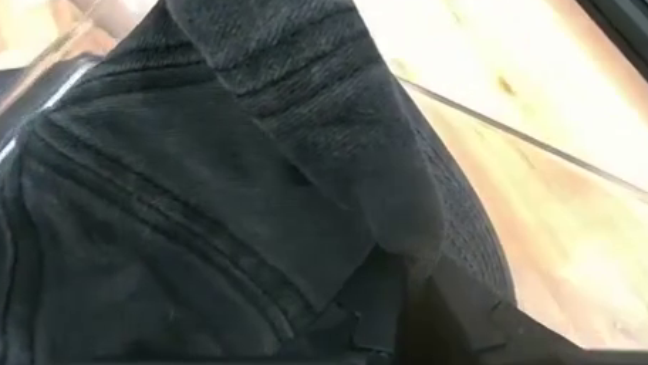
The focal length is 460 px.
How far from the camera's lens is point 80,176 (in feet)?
0.416

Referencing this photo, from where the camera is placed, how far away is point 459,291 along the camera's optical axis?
3.00 inches

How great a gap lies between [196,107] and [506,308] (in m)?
0.086

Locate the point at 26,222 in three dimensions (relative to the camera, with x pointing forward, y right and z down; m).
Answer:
(0.133, -0.081, 0.011)

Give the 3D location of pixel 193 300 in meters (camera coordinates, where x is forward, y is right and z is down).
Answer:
(0.121, -0.033, 0.030)

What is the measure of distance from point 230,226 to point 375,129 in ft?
0.150

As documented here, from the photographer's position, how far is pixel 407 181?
3.69 inches

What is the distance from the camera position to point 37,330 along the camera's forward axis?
0.133 meters

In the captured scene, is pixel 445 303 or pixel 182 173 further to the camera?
pixel 182 173

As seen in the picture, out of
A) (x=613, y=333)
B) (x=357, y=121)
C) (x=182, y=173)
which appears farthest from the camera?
(x=613, y=333)

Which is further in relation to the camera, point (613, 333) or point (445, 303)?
point (613, 333)

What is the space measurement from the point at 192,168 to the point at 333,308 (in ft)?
0.210

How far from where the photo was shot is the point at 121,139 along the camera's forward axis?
124mm

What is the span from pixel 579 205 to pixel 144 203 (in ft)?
0.615

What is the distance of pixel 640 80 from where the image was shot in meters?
0.227

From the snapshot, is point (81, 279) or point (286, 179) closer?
point (286, 179)

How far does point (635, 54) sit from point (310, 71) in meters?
0.219

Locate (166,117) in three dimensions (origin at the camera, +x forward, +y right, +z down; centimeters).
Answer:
(12.1, -4.0, -1.7)

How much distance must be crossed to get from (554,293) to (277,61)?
16.6cm

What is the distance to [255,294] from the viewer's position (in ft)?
0.380

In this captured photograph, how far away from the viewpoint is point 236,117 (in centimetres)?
11.4

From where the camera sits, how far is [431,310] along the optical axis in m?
0.080

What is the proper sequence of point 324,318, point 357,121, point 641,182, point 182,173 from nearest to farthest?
1. point 324,318
2. point 357,121
3. point 182,173
4. point 641,182
